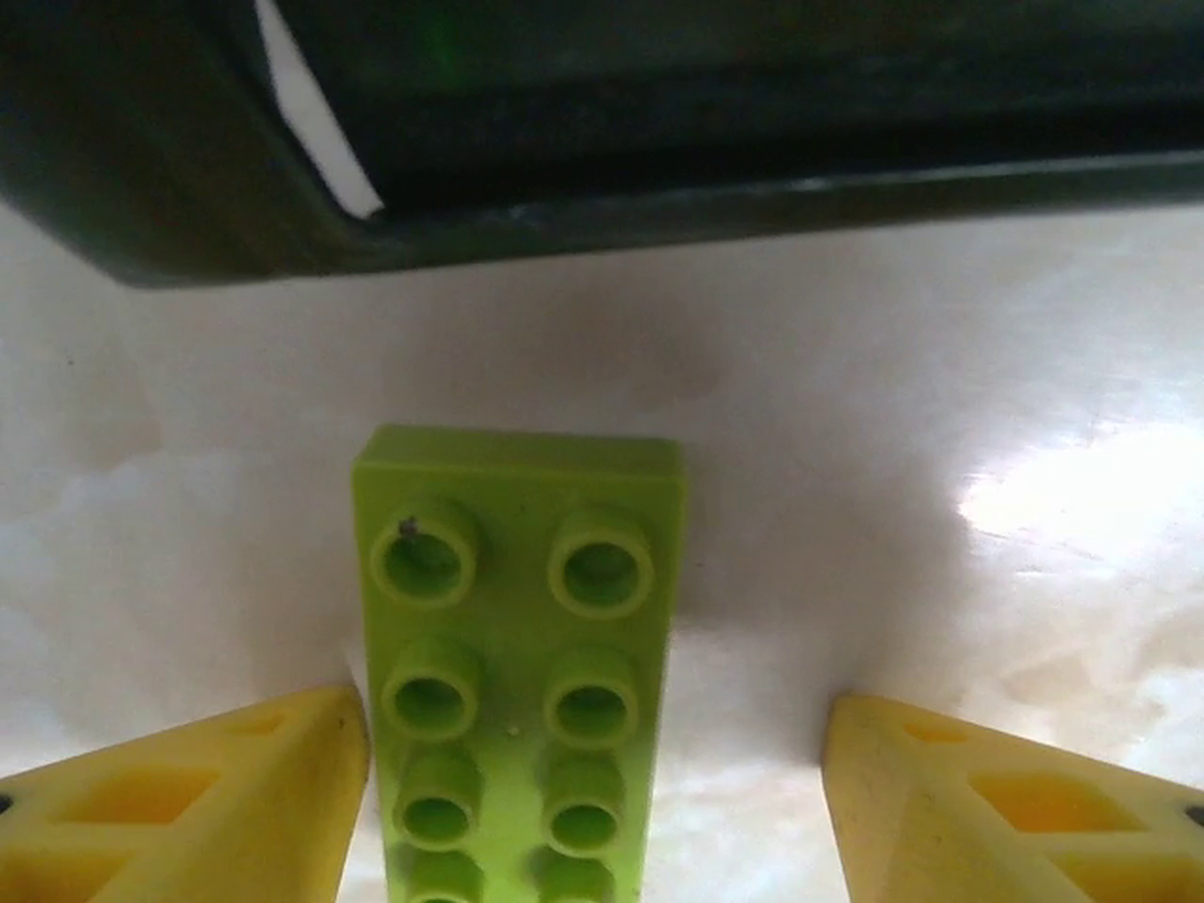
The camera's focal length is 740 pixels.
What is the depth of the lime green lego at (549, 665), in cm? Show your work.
Real size ≈ 3.0 cm
Edges: (369, 665), (663, 665)
Size in the image = 663 − 369 = 294 px
Depth = focal length × real size ÷ size in the image = 740 × 3.0 ÷ 294 = 7.6 cm
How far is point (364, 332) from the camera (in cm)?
7.3
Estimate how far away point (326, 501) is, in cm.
8.0
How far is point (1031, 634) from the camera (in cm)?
8.7
